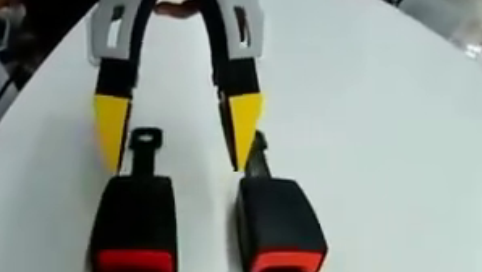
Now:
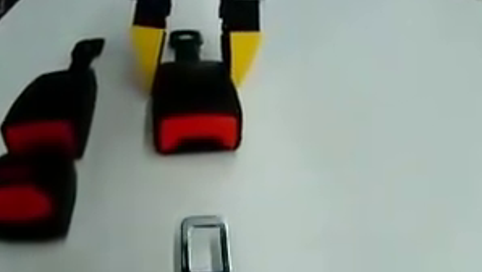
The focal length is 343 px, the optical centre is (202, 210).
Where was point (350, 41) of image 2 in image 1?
[383, 139]
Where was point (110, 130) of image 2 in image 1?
[193, 248]
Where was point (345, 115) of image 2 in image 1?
[391, 229]
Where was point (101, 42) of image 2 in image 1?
[158, 135]
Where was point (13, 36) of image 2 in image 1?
[52, 106]
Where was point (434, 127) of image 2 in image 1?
[458, 229]
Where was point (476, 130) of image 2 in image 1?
out of view
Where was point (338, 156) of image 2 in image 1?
out of view
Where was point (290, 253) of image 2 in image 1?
out of view
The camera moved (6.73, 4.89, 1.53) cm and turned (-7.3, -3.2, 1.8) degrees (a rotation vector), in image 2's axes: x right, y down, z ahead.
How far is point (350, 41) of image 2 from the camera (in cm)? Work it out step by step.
In image 1: (383, 139)
Lens distortion: too large to triangulate
Depth by eye ≈ 31.2 cm
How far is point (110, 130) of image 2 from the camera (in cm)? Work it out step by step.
In image 1: (193, 248)
Lens distortion: small
Corrected for the turn = (193, 248) rotated by (7.3, 3.2, -1.8) degrees = (213, 204)
Disparity in x = 213 - 110 = 103 px
Pixels from centre = 213 - 202 = 11 px
Depth = (focal length × move right - pixels from centre × move ahead) / disparity = (343 × 6.73 - 11 × 1.53) / 103 = (2308.39 - 16.83) / 103 = 2291.56 / 103 = 22.2 cm
